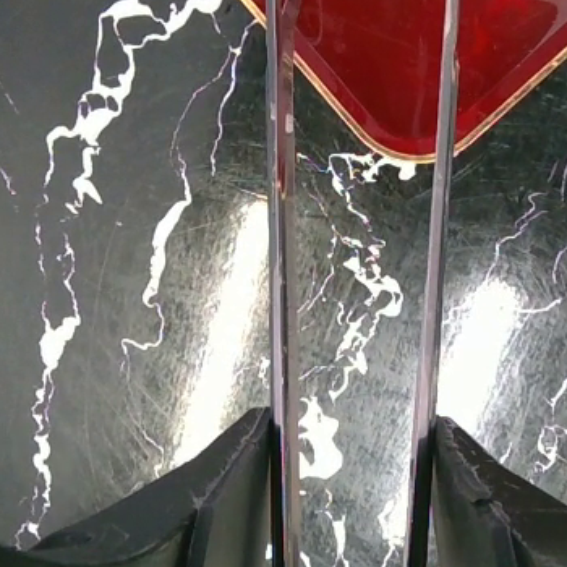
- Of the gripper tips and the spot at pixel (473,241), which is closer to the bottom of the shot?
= The gripper tips
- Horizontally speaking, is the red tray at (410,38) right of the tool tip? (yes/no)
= Yes
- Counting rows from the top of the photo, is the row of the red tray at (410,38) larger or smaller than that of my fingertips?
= Smaller
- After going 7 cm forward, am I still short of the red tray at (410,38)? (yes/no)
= Yes
